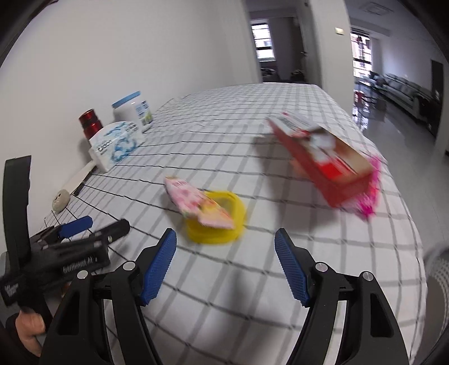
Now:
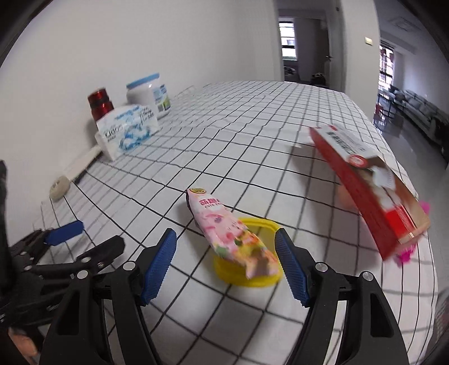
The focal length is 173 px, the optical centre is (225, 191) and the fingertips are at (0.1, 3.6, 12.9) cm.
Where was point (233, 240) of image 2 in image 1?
[196, 205]
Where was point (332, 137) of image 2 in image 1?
[280, 121]
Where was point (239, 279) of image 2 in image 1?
[205, 238]
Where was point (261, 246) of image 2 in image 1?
[217, 206]
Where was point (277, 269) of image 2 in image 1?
[233, 224]
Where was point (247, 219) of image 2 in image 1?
[212, 194]
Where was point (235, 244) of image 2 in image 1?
[198, 208]
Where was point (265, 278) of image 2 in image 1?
[225, 234]
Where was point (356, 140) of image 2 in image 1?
[304, 119]
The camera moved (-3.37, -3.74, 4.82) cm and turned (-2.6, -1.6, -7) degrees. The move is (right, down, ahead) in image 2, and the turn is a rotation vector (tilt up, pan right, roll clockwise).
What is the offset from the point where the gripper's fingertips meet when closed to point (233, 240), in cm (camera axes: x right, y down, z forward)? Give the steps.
In image 1: (196, 205)
Lens distortion: small
With the camera's turn undone = (196, 205) rotated by (2.6, 1.6, 7) degrees = (200, 194)
Disparity in y = 194 − 240 = -46 px
Pixels from centre = 194 − 191 = 3 px
Depth = (focal length × move down − pixels from centre × move ahead) ÷ disparity = (173 × (-3.74) − 3 × 4.82) ÷ (-46) = (-647.02 − 14.46) ÷ (-46) = -661.48 ÷ (-46) = 14.4 cm
Right of the camera = (x − centre x) × depth ÷ focal length = (233 − 225) × 14.4 ÷ 173 = 0.7 cm
Down from the camera = (y − centre y) × depth ÷ focal length = (240 − 191) × 14.4 ÷ 173 = 4.1 cm
Offset = (right, down, depth) − fingertips = (0.7, 4.1, 14.4) − (0.1, 3.6, 12.9) = (0.6, 0.5, 1.5) cm
Between the fingers? maybe
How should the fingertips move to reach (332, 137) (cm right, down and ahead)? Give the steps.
In image 1: (280, 121)
Lens distortion: too large to triangulate
Estimated depth ≈ 19.4 cm
Right of the camera ≈ 14.5 cm
Down from the camera ≈ -7.3 cm
Offset = (right, down, depth) − fingertips = (14.5, -7.3, 19.4) − (0.1, 3.6, 12.9) = (14.4, -10.9, 6.5) cm
Between the fingers? no
